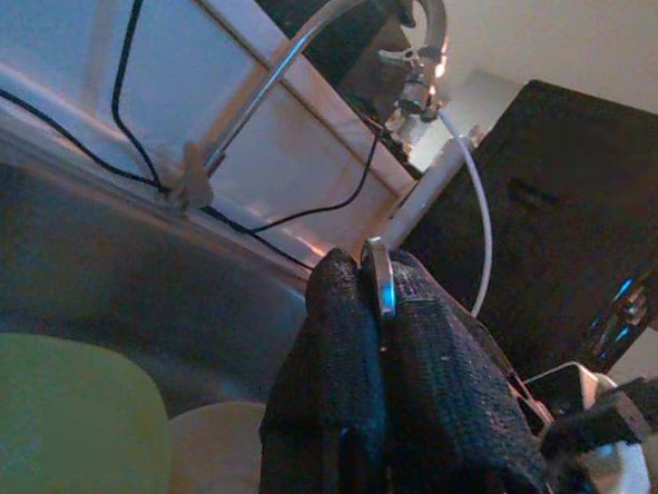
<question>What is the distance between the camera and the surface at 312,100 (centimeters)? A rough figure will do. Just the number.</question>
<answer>58</answer>
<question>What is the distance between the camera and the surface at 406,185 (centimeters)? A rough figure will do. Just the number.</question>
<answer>76</answer>
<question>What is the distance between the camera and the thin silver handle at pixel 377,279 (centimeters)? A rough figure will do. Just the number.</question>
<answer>8</answer>
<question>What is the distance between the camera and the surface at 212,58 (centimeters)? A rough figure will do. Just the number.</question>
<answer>50</answer>
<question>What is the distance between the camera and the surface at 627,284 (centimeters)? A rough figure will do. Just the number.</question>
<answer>52</answer>
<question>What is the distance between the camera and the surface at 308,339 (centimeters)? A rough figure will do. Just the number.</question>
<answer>7</answer>
